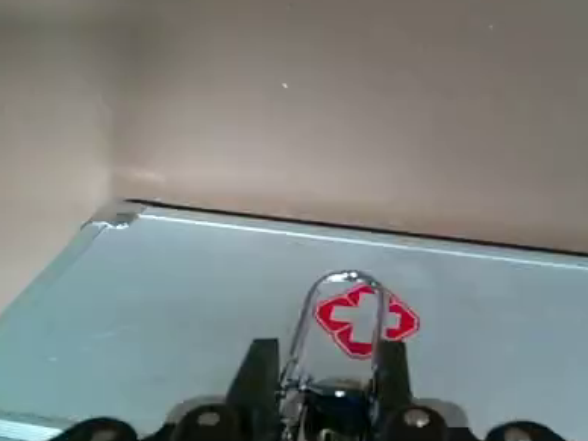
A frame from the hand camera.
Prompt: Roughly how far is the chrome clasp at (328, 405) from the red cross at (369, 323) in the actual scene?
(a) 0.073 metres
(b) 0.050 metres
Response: b

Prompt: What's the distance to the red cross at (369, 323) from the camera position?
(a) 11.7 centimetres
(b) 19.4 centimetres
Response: b

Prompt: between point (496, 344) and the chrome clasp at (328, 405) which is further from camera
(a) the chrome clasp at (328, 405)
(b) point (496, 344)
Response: b

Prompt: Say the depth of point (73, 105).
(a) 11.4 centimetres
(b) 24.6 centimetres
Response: b

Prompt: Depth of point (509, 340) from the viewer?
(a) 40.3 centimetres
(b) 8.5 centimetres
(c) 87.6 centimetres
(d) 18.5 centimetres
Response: d

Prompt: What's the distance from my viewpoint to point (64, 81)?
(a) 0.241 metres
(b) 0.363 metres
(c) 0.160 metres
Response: a

